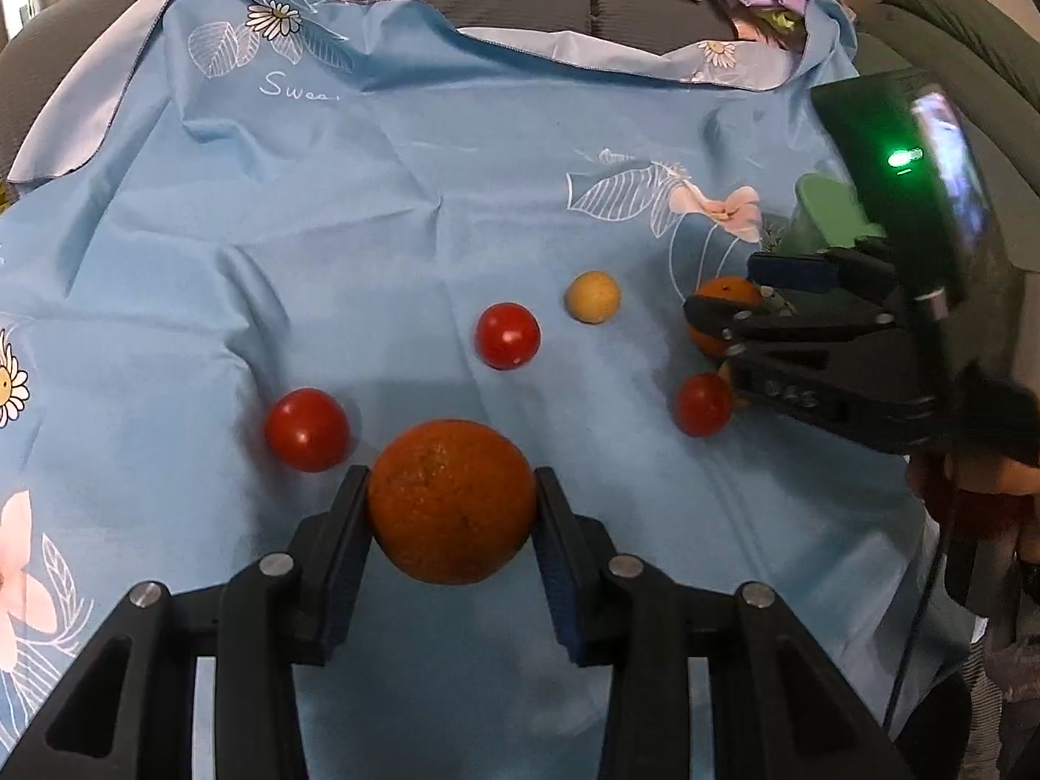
Operator: Suppose both were swapped for identical balls at the same spots. Which ball would appear tinier, the yellow fruit seen at (593, 296) or the dark orange seen at (453, 490)? Return JSON.
Robot: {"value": "the yellow fruit"}
Operator: If the lens is focused on the yellow fruit seen at (593, 296), should I tell the photographer to turn the focus nearer or farther to sharpen the dark orange seen at (453, 490)? Return JSON.
Robot: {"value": "nearer"}
Operator: The blue floral cloth seen at (301, 190) never gets reached by a sideways scan starting at the image centre if the scan goes which way, right or left? Return JSON.
Robot: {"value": "right"}
